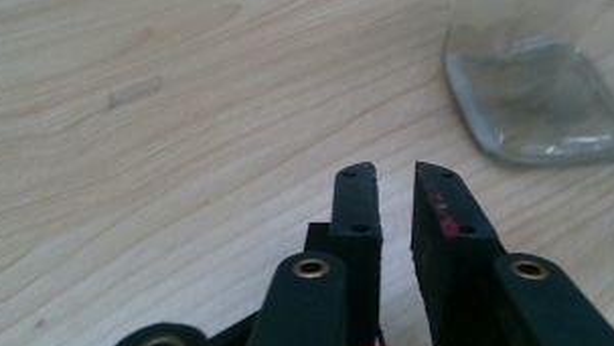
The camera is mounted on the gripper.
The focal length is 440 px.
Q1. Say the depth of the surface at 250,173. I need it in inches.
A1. Roughly 6.1 in.

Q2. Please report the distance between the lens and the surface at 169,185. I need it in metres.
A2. Roughly 0.153 m.

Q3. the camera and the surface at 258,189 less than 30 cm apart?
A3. Yep.

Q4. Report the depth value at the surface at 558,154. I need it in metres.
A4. Roughly 0.151 m.

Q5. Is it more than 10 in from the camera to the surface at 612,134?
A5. Nope.

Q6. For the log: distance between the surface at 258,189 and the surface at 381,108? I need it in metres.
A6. Roughly 0.059 m.

